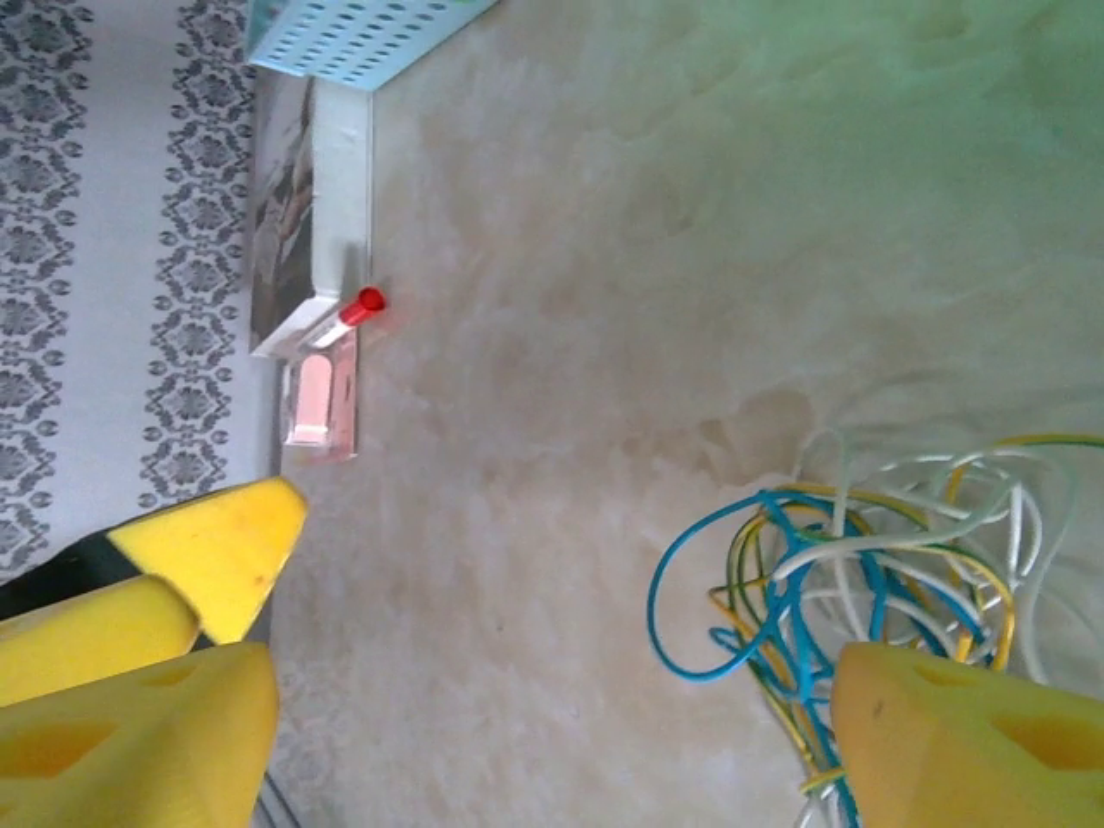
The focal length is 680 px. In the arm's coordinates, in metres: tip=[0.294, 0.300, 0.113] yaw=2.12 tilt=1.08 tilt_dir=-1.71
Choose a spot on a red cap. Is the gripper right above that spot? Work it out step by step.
Red cap: pixel (370, 301)
Spot straight below the gripper: (922, 615)
Offset right in the picture ≈ -0.314 m
Offset up in the picture ≈ 0.154 m
Picture right, in the arm's axes = (cos(yaw), sin(yaw)) = (cos(2.12), sin(2.12)) = (-0.522, 0.853)
Picture up, in the arm's axes = (-sin(yaw), cos(yaw)) = (-0.853, -0.522)
Move = offset right * picture right + offset up * picture up = -0.314 * (-0.522, 0.853) + 0.154 * (-0.853, -0.522) = (0.033, -0.348) m
Target = tip + move = (0.294, 0.300) + (0.033, -0.348) = (0.327, -0.048) m
Distance to move = sqrt(0.033^2 + (-0.348)^2) = 0.350 m
Lined up (within 0.02 m)? 0.350 >= 0.02, so no
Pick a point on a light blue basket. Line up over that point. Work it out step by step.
Light blue basket: pixel (347, 42)
Spot straight below the gripper: (922, 615)
Offset right in the picture ≈ -0.272 m
Offset up in the picture ≈ 0.289 m
Picture right, in the arm's axes = (cos(yaw), sin(yaw)) = (cos(2.12), sin(2.12)) = (-0.522, 0.853)
Picture up, in the arm's axes = (-sin(yaw), cos(yaw)) = (-0.853, -0.522)
Move = offset right * picture right + offset up * picture up = -0.272 * (-0.522, 0.853) + 0.289 * (-0.853, -0.522) = (-0.105, -0.383) m
Target = tip + move = (0.294, 0.300) + (-0.105, -0.383) = (0.189, -0.083) m
Distance to move = sqrt((-0.105)^2 + (-0.383)^2) = 0.397 m
Lined up already (within 0.02 m)? 0.397 >= 0.02, so no
